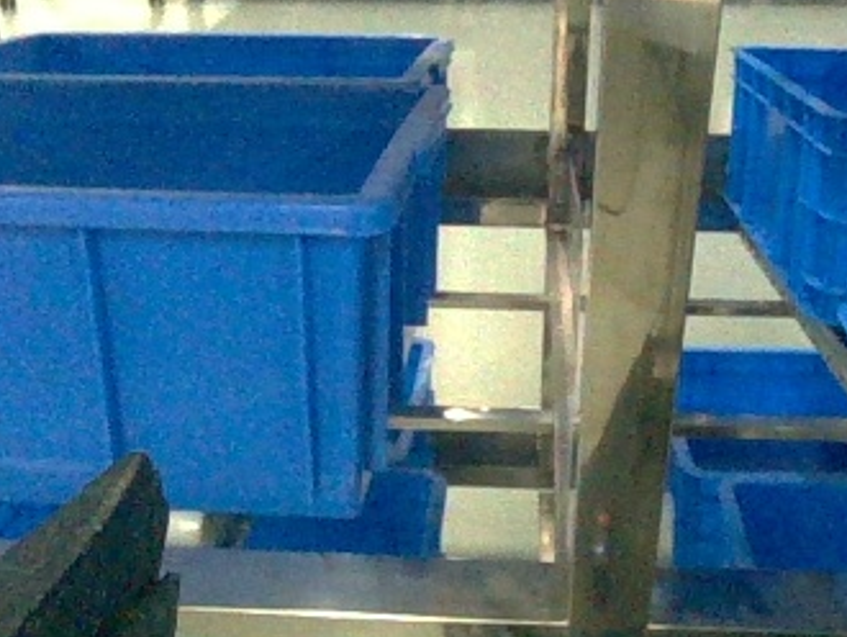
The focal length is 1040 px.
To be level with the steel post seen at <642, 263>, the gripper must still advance 25 centimeters.
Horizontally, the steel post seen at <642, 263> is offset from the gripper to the right.
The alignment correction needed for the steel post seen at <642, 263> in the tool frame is 4 centimeters to the right and 13 centimeters down.
